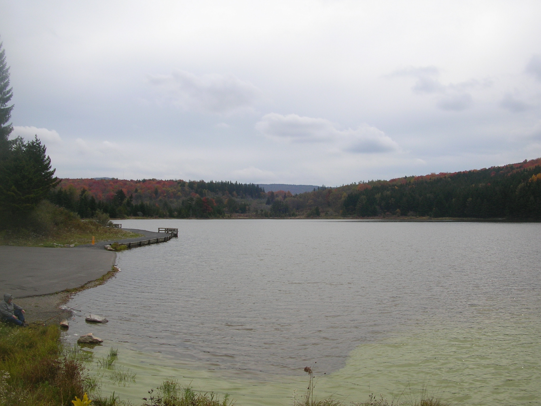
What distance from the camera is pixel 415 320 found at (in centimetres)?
1576

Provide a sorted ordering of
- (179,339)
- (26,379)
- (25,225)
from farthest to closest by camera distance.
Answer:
(25,225), (179,339), (26,379)

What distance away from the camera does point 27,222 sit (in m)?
39.3

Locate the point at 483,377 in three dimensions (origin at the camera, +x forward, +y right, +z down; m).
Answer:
(10.05, 5.85, 4.78)

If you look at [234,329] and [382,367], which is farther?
[234,329]

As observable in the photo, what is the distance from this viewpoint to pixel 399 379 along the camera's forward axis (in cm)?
997

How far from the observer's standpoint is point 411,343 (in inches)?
505

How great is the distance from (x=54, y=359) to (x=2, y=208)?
35953mm

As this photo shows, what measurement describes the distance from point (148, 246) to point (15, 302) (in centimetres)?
3632

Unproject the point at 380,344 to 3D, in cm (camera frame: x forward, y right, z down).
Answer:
(1285, 386, 496)

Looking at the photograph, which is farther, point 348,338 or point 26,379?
point 348,338

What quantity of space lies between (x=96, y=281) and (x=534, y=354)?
2228cm

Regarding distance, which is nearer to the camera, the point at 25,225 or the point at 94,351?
the point at 94,351

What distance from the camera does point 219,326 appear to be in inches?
576

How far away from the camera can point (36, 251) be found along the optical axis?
31696mm

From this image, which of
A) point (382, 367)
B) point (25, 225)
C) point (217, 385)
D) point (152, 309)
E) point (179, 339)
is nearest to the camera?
point (217, 385)

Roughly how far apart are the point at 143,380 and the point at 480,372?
920cm

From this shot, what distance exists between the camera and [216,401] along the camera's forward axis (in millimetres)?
7370

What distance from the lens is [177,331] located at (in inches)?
548

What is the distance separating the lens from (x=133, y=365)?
10170 millimetres

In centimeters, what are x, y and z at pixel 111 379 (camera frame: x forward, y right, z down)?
(888, -387, 427)

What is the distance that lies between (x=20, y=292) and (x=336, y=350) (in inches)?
584

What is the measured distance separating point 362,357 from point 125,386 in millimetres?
7105
